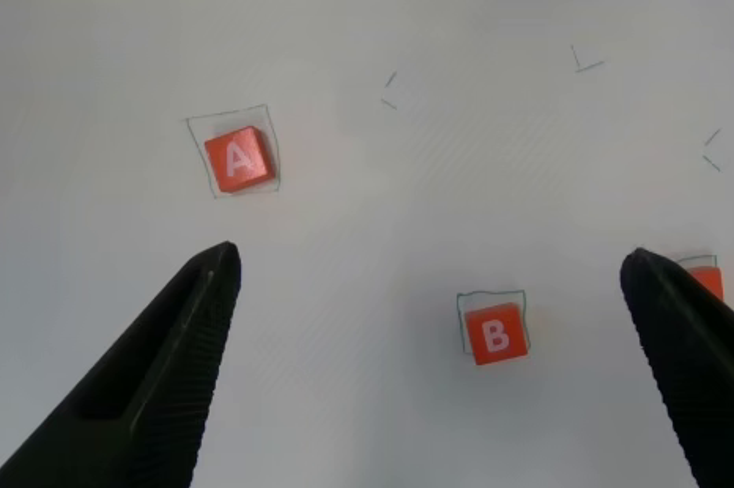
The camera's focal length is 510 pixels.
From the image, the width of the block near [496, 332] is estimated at 3.1 cm.
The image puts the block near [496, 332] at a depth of 28.8 cm.
